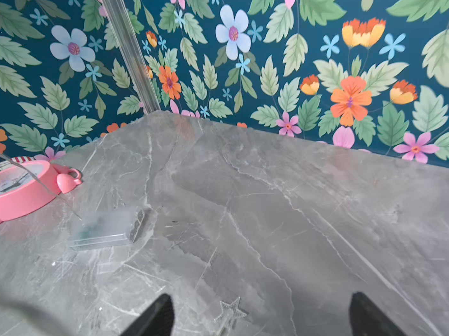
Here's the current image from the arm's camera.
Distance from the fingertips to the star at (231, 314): thirteen centimetres.
